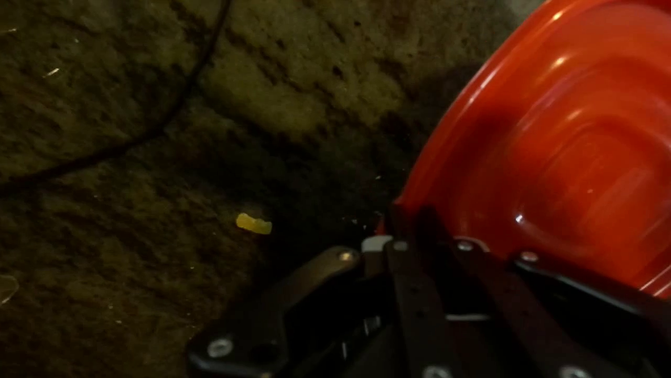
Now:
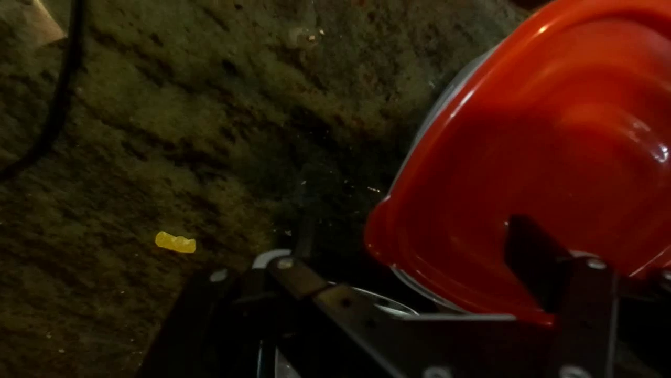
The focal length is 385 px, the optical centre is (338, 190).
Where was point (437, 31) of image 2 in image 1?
hidden
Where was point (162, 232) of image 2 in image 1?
[244, 214]
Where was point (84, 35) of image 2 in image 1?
[219, 35]
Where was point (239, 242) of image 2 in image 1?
[309, 227]
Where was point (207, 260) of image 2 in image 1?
[275, 241]
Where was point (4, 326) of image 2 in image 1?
[70, 295]
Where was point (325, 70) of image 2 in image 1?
[417, 82]
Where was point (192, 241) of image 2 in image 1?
[268, 224]
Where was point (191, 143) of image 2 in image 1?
[288, 136]
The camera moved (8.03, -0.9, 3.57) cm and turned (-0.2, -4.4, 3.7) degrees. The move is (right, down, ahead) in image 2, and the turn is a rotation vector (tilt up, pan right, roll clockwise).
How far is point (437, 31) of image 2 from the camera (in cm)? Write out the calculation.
Same point in image 1: hidden, so can't triangulate
Depth by eye ≈ 22.7 cm
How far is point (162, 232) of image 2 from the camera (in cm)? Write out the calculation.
Same point in image 1: (244, 214)
Lens distortion: small
With the camera's turn undone = (244, 214) rotated by (0.2, 4.4, -3.7) degrees = (276, 217)
Parallax in x = 276 - 162 = 114 px
Pixels from centre = 276 - 338 = -62 px
Depth = (focal length · move right - pixels from centre · move ahead) / parallax = (385 · 8.03 - (-62) · 3.57) / 114 = (3091.55 - (-221.34)) / 114 = 3312.89 / 114 = 29.1 cm
